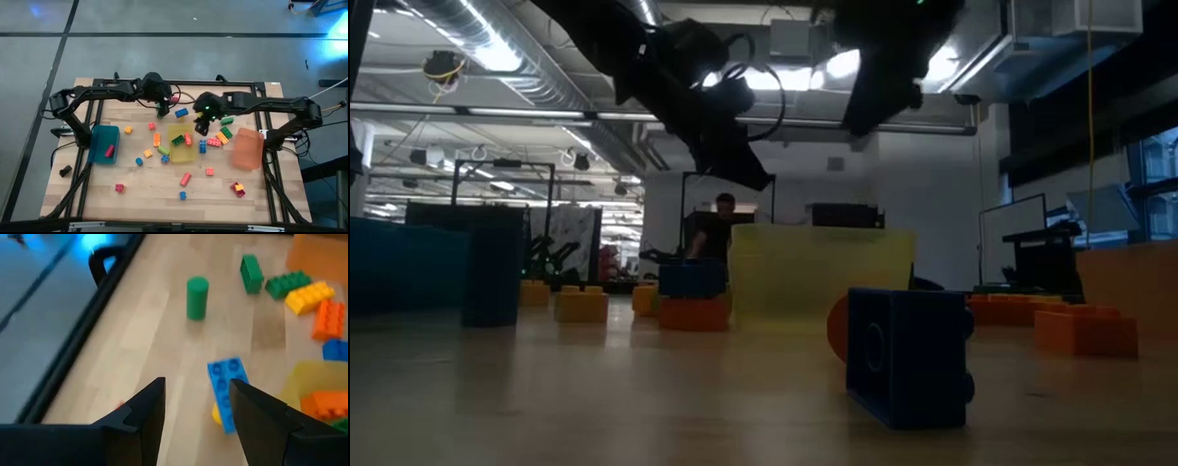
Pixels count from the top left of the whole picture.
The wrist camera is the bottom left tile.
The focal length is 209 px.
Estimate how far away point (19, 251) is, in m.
2.039
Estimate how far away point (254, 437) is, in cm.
7.7
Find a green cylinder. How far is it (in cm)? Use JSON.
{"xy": [198, 297], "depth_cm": 28.9}
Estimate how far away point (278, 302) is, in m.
0.341
